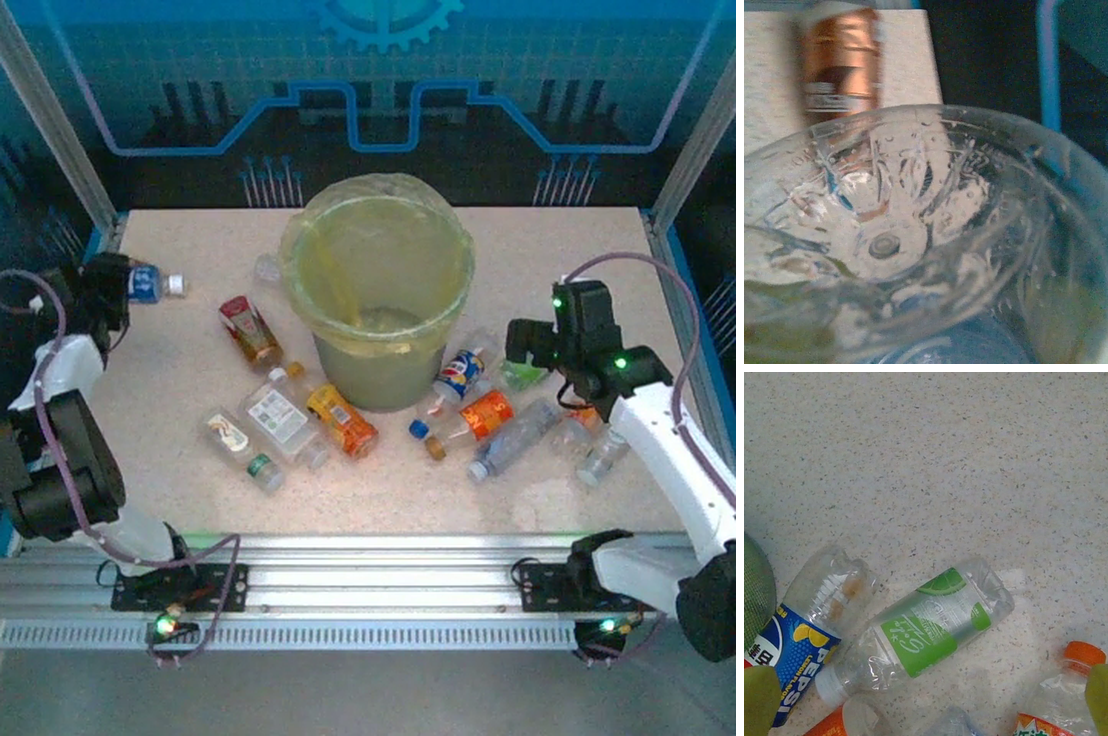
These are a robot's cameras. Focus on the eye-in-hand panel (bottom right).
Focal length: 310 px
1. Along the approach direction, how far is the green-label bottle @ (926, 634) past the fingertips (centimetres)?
11.1 centimetres
